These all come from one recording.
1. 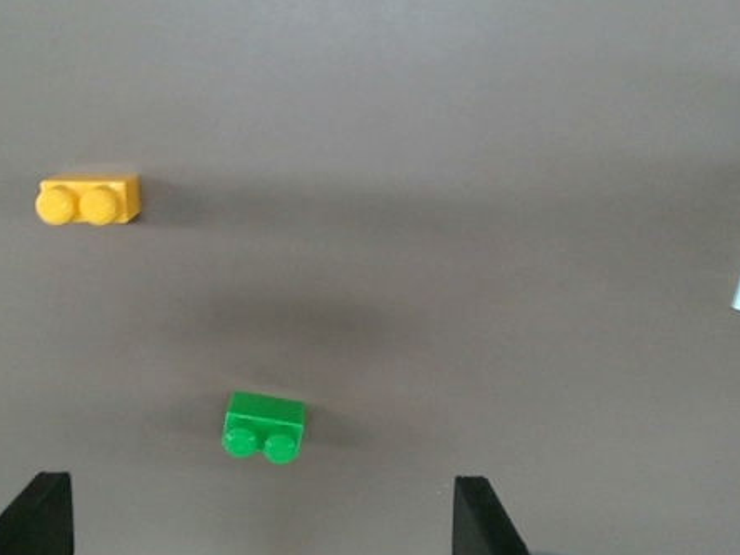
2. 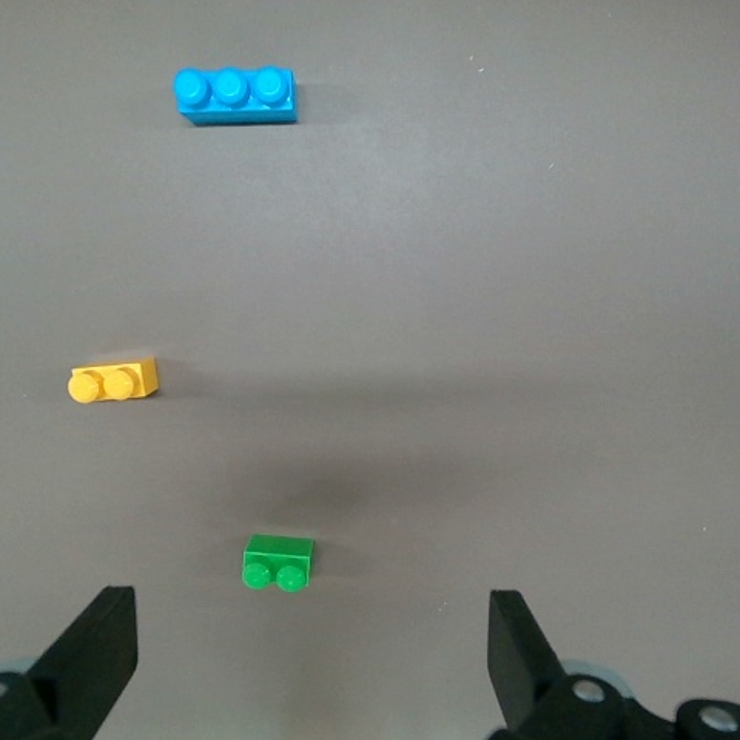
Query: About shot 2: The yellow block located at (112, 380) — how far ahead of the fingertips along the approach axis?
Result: 35.6 centimeters
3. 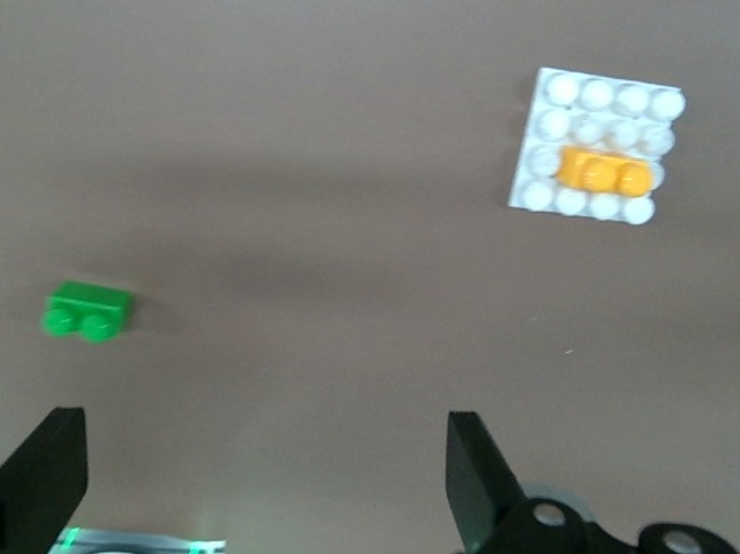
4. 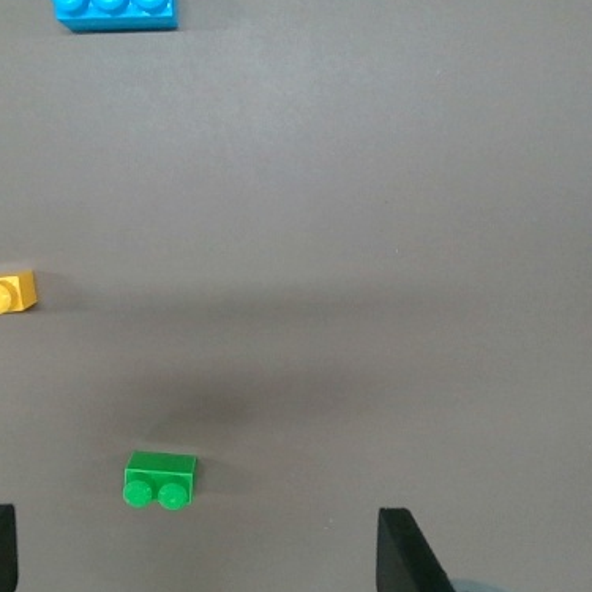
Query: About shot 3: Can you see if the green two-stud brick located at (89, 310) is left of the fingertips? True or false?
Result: true
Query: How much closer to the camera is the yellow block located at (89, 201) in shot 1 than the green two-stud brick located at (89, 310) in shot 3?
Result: 8.1 centimeters
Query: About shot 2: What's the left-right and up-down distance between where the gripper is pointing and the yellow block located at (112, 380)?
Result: left by 20.0 centimeters; up by 2.8 centimeters
